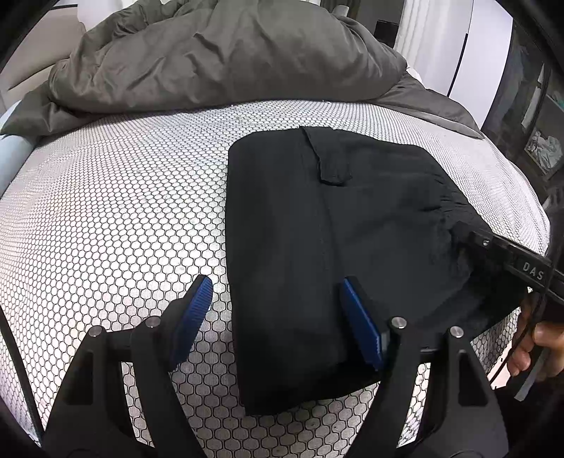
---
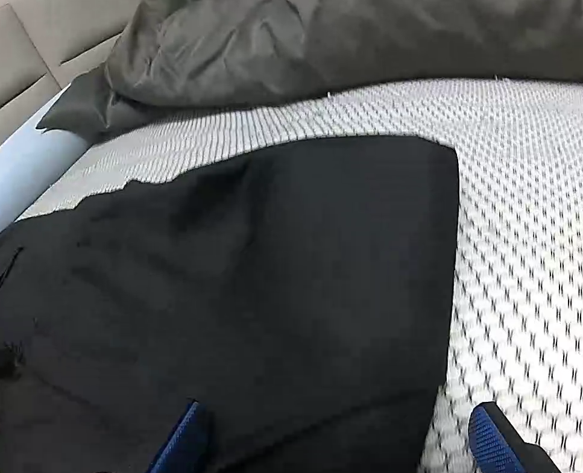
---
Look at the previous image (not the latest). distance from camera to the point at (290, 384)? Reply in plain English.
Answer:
The camera depth at the point at (290, 384) is 9.4 cm.
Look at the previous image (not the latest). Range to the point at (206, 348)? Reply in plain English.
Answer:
The point at (206, 348) lies at roughly 13.3 cm from the camera.
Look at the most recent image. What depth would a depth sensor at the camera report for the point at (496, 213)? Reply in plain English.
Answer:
From the look of it, the point at (496, 213) is 19.0 cm from the camera.
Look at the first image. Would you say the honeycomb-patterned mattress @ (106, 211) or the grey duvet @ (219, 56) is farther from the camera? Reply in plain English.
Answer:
Between the grey duvet @ (219, 56) and the honeycomb-patterned mattress @ (106, 211), the one that lies farther from the camera is the grey duvet.
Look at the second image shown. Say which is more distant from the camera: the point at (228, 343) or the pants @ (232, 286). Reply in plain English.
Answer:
Looking at the point at (228, 343) and the pants @ (232, 286), the one further back is the pants @ (232, 286).
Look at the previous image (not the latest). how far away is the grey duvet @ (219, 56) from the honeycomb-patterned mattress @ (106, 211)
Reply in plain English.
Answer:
The distance separating the honeycomb-patterned mattress @ (106, 211) and the grey duvet @ (219, 56) is roughly 41.2 cm.
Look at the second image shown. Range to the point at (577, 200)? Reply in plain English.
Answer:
Looking through the camera, the point at (577, 200) is about 18.0 cm away.
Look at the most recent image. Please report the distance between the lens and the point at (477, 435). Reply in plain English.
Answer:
Along the camera's viewing axis, the point at (477, 435) is 9.2 cm out.
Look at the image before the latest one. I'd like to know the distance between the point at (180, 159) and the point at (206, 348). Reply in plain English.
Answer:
Taking depth into account, the point at (180, 159) and the point at (206, 348) are 25.3 cm apart.
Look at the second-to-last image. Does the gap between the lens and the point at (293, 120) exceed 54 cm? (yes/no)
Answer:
no
